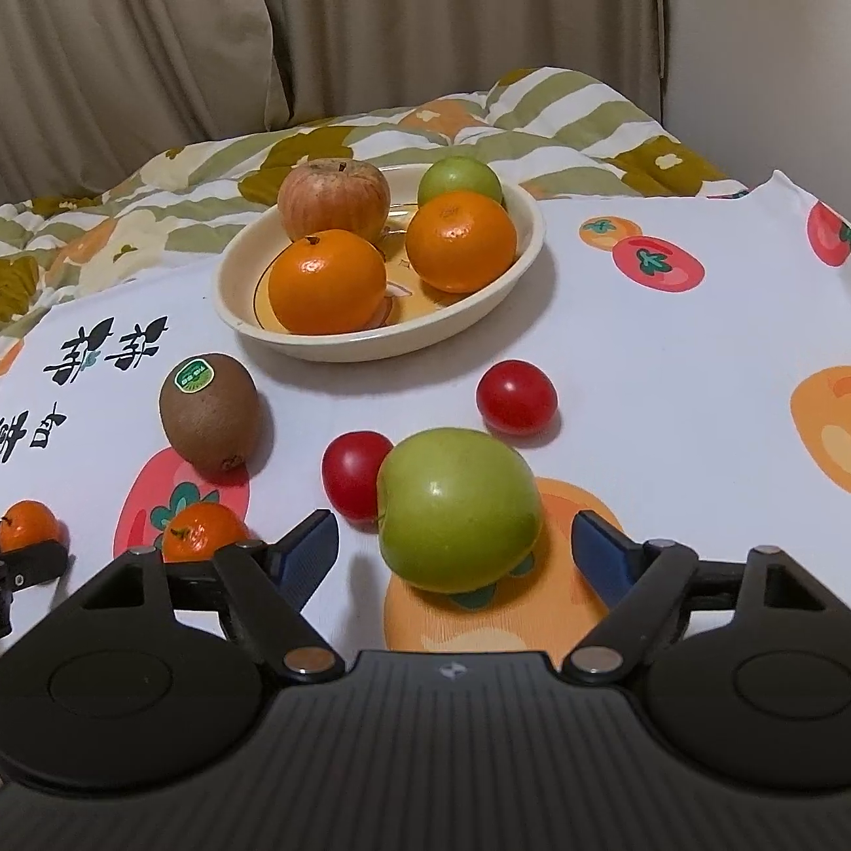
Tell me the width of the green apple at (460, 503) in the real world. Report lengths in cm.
I'd put it at 4.4 cm.

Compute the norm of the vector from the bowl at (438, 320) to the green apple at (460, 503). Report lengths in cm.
Looks like 11.0 cm.

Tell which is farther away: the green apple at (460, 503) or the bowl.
the bowl

